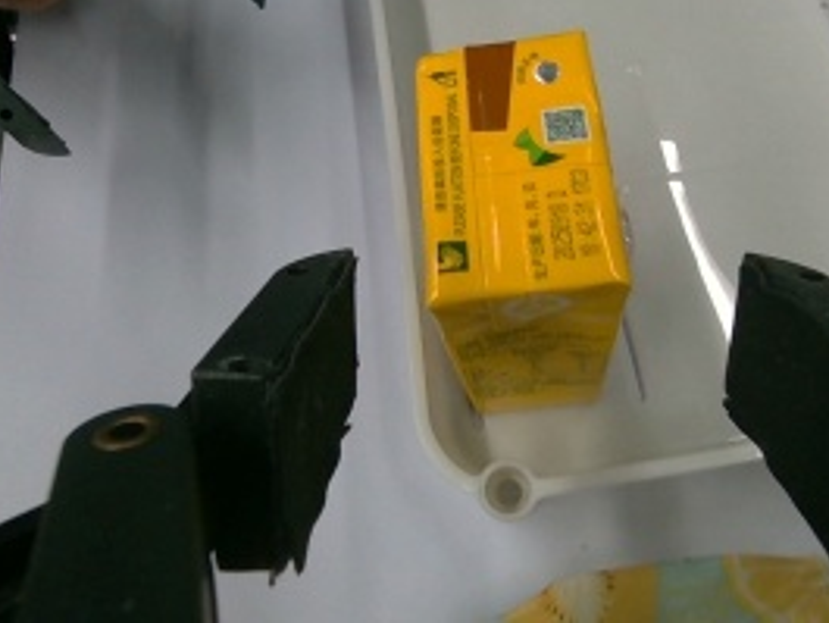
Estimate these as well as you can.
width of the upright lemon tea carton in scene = 4.1 centimetres
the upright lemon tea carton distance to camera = 14.0 centimetres
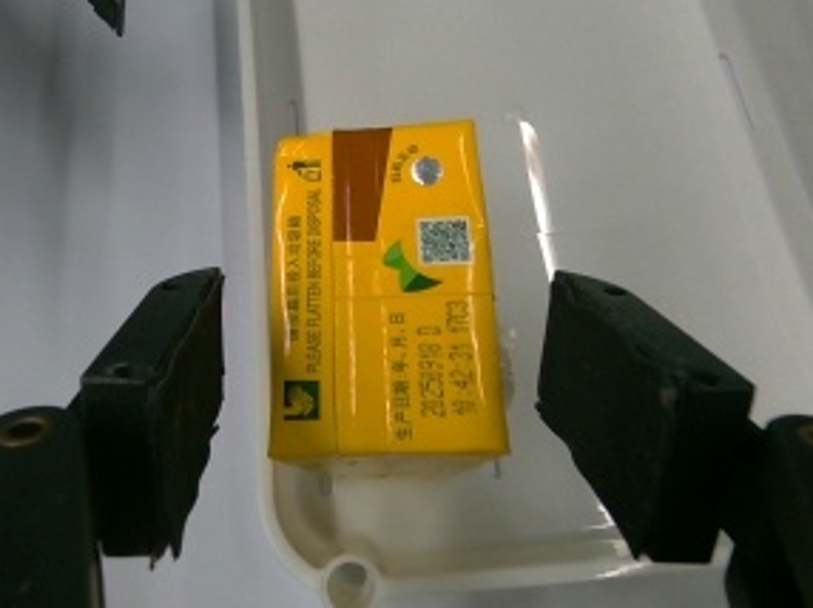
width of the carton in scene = 4.0 centimetres
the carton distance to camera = 11.1 centimetres
